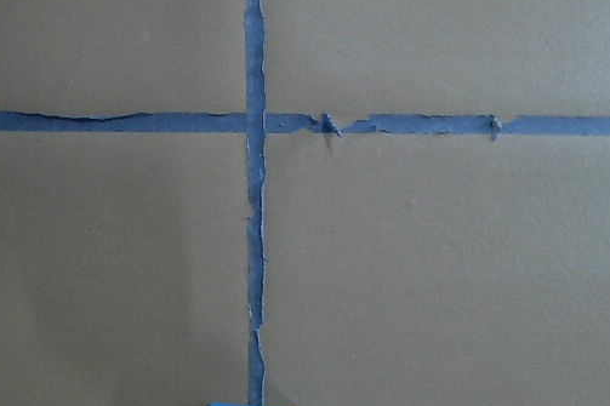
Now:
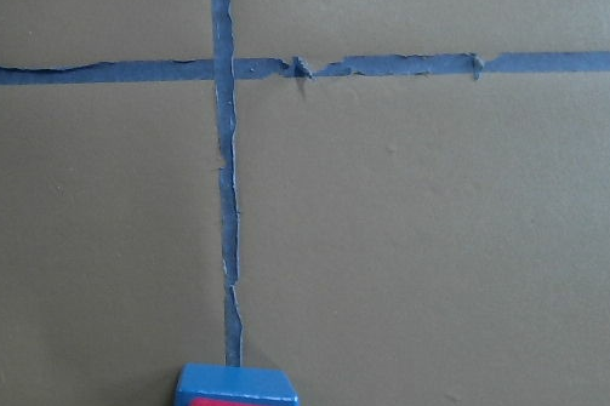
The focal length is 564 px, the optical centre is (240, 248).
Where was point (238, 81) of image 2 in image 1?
[269, 135]
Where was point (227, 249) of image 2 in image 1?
[253, 294]
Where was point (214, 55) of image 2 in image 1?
[246, 109]
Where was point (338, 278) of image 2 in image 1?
[358, 325]
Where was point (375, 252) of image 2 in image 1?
[393, 301]
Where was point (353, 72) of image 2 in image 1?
[378, 129]
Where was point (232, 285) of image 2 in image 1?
[256, 329]
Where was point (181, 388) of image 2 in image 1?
out of view
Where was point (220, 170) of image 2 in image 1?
[248, 219]
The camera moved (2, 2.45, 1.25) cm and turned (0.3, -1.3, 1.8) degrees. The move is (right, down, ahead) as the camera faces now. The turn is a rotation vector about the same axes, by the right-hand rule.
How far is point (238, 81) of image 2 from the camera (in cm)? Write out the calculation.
Match in image 1: (269, 135)
Lens distortion: small
Corrected for the turn = (269, 135) rotated by (-0.3, 1.3, -1.8) degrees = (278, 137)
Shift in y = 137 - 81 = 56 px
Pixels from centre = 137 - 248 = -111 px
Depth = (focal length · move down - pixels from centre · move ahead) / shift = (564 · 2.45 - (-111) · 1.25) / 56 = (1381.8 - (-138.75)) / 56 = 1520.55 / 56 = 27.2 cm
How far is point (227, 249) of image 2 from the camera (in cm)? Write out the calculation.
Match in image 1: (253, 294)
Lens distortion: small
Corrected for the turn = (253, 294) rotated by (-0.3, 1.3, -1.8) degrees = (267, 296)
Shift in y = 296 - 249 = 47 px
Pixels from centre = 296 - 248 = 48 px
Depth = (focal length · move down - pixels from centre · move ahead) / shift = (564 · 2.45 - 48 · 1.25) / 47 = (1381.8 - 60) / 47 = 1321.8 / 47 = 28.1 cm
